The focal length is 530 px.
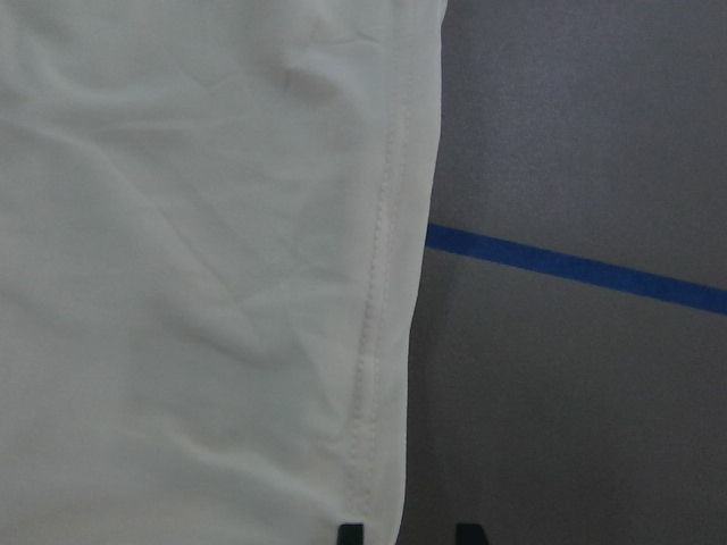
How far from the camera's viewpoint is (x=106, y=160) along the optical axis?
0.687ft

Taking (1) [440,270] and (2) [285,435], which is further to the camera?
(1) [440,270]

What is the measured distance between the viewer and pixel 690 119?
228 mm

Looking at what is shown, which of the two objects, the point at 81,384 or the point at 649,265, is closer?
the point at 81,384

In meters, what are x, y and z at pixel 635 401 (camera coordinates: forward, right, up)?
(0.203, 0.105, -0.051)

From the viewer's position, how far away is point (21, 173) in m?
0.209

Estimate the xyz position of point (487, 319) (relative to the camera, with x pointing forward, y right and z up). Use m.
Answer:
(0.208, 0.049, -0.019)

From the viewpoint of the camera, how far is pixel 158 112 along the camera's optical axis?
0.699 ft

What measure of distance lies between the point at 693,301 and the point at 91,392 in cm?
23.5

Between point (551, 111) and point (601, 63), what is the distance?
0.034m

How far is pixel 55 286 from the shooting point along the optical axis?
0.198 meters

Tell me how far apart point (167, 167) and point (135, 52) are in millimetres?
51

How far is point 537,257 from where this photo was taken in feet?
0.702

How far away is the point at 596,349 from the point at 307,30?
0.174 meters

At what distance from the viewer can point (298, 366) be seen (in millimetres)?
192

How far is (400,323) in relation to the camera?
0.199 m

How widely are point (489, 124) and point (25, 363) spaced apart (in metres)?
0.204

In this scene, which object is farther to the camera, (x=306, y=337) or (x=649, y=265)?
(x=649, y=265)

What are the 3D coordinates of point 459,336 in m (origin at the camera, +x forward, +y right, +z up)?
(0.206, 0.037, -0.026)

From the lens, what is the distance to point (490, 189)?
0.219 m

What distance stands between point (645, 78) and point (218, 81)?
18.5 cm
